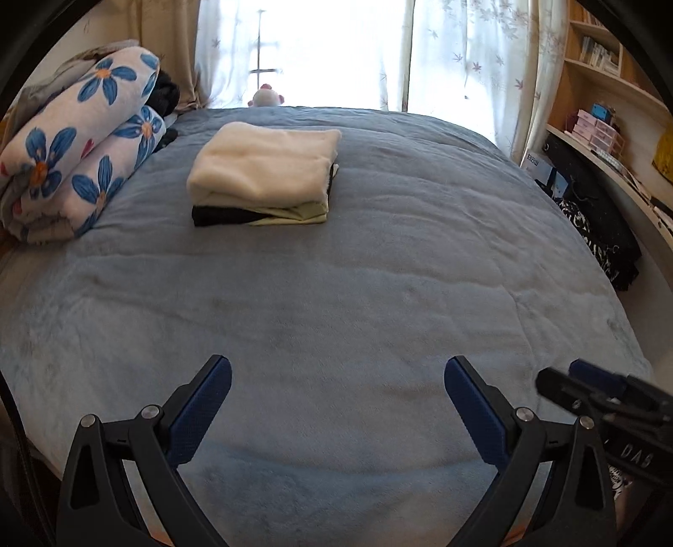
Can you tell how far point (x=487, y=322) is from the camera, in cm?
33
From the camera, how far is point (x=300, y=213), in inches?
17
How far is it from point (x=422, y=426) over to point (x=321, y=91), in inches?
56
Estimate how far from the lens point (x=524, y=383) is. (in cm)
27
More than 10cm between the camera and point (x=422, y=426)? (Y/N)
Y
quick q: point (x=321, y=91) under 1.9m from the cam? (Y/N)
Y
